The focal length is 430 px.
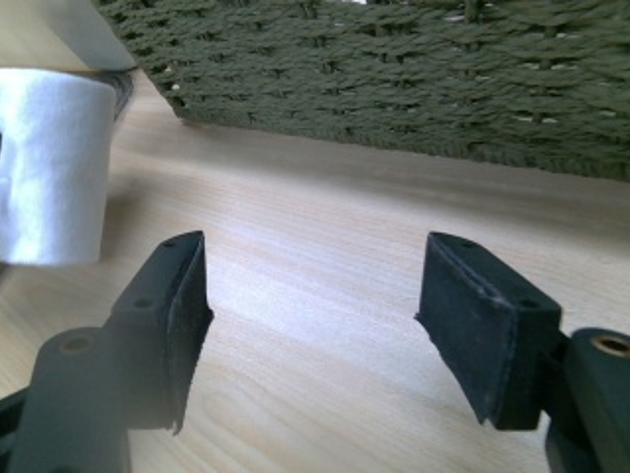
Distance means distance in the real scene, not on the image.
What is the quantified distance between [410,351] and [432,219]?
0.168 ft

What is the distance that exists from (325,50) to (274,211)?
7.1cm

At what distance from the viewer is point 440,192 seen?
0.171m

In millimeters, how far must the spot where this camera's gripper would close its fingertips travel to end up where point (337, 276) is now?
55

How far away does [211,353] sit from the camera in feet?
0.547

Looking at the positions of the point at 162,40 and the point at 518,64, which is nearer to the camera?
the point at 518,64

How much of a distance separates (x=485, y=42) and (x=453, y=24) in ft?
0.035

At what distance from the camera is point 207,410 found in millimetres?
156

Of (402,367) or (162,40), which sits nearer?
(402,367)

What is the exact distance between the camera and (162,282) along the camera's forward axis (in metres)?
0.075

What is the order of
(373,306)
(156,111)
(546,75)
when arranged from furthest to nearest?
(156,111) > (373,306) > (546,75)

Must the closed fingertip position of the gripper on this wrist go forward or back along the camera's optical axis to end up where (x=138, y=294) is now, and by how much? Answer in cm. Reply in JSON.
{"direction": "back", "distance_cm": 4.1}

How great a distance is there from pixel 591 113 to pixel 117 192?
8.71 inches

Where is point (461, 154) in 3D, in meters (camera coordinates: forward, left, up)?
(0.172, -0.057, 0.032)

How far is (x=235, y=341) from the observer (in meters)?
0.166

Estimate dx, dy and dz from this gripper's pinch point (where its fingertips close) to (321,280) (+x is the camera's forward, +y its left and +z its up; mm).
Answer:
(56, -4, -9)

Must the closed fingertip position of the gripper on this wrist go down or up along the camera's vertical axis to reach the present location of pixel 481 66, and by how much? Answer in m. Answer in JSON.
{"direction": "up", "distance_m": 0.060}

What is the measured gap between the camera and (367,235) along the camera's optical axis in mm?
172

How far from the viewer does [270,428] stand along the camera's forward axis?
0.146 metres

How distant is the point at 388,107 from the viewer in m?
0.168

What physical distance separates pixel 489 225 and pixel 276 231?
0.084 metres

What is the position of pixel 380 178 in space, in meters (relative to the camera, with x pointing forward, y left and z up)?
(0.183, -0.027, 0.024)

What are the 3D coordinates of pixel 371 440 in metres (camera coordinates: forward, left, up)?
(0.135, -0.017, -0.064)

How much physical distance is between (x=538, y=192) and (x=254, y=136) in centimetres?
13.2

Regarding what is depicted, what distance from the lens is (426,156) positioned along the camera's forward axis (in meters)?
0.181

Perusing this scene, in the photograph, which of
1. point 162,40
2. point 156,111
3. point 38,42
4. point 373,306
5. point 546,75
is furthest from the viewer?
point 38,42

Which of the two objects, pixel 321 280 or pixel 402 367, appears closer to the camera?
pixel 402 367
